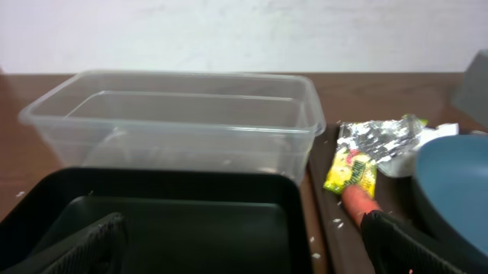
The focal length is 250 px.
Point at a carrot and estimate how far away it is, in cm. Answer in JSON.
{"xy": [360, 205], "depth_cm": 25.1}
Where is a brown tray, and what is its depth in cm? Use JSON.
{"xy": [348, 255], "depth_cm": 23.3}
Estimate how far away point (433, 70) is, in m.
0.606
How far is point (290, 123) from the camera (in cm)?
36.1
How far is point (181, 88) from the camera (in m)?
0.354
